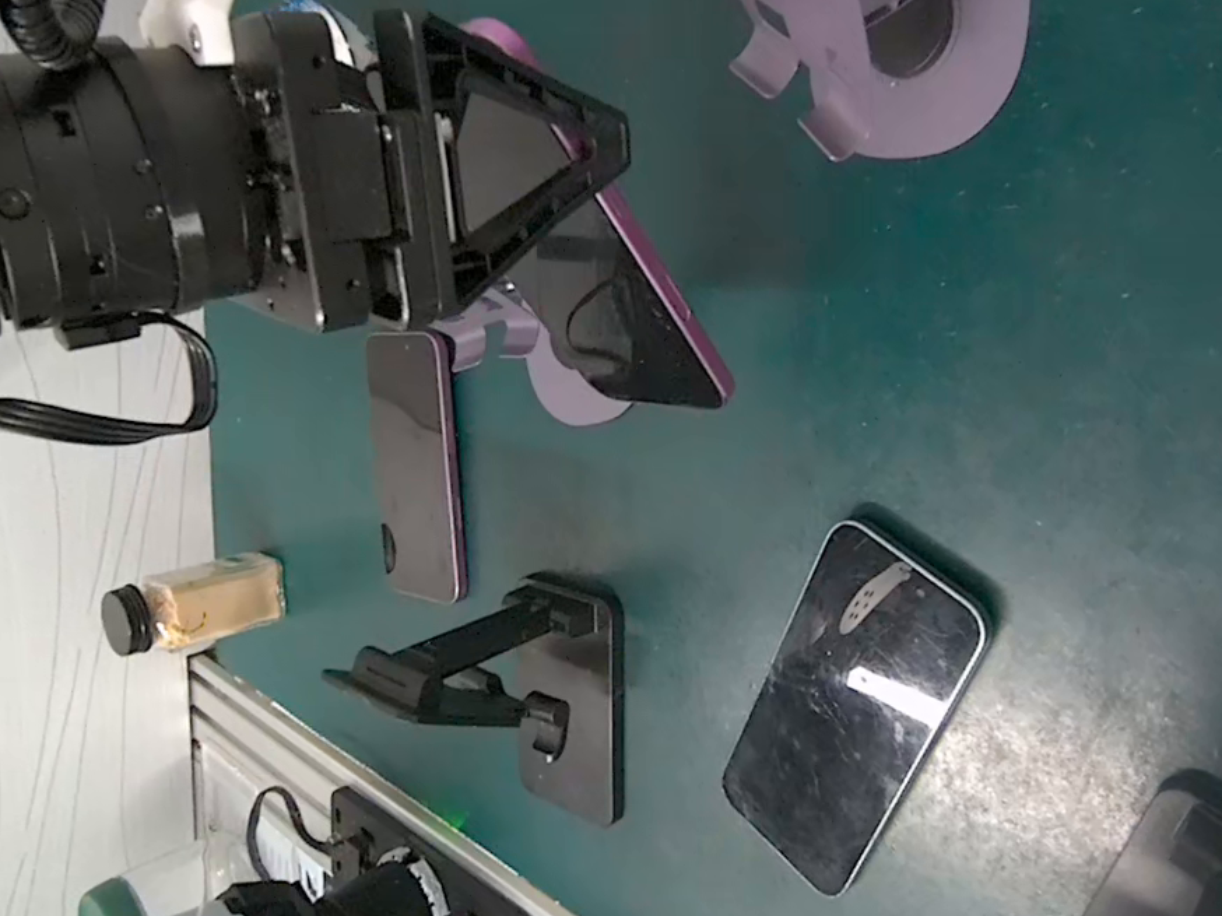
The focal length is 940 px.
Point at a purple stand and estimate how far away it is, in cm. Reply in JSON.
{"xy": [898, 9], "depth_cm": 33.6}
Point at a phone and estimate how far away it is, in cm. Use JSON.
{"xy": [878, 655], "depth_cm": 37.2}
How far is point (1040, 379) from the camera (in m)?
0.330
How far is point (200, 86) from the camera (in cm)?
20.8
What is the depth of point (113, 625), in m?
0.601
